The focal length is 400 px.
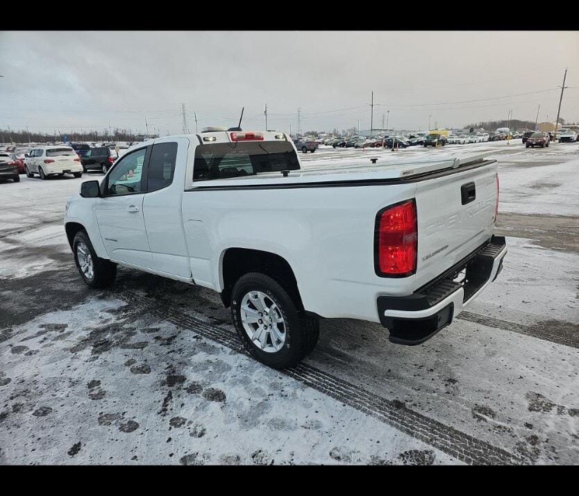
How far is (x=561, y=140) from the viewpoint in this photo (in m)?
53.0

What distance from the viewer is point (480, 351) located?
3.35 meters

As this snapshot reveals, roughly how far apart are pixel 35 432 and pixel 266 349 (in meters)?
1.68

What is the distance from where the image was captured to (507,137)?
75.9 meters

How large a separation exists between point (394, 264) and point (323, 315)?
2.17ft

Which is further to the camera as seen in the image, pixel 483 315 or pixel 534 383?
pixel 483 315

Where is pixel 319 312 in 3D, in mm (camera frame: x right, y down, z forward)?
(211, 453, 2756)

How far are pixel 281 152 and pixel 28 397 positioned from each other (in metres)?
3.40

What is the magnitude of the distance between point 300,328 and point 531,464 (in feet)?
5.25

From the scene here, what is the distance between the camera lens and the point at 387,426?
8.38 ft

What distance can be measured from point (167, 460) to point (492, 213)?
128 inches

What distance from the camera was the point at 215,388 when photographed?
3020 millimetres

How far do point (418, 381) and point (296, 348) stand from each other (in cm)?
96

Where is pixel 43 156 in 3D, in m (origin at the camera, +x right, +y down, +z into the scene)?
(-13.31, -4.94, 21.38)

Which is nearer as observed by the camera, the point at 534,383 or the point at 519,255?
the point at 534,383

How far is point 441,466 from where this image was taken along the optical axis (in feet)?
7.29

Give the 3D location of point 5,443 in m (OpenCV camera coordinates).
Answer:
(-1.84, 1.27, 2.57)

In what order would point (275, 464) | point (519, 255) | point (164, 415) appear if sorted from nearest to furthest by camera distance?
point (275, 464)
point (164, 415)
point (519, 255)

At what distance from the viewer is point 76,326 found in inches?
164

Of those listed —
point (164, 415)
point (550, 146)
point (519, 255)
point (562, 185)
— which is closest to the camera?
point (164, 415)

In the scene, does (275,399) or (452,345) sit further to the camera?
(452,345)

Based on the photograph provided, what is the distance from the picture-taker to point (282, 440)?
2.48 meters

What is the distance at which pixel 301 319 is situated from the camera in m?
2.97
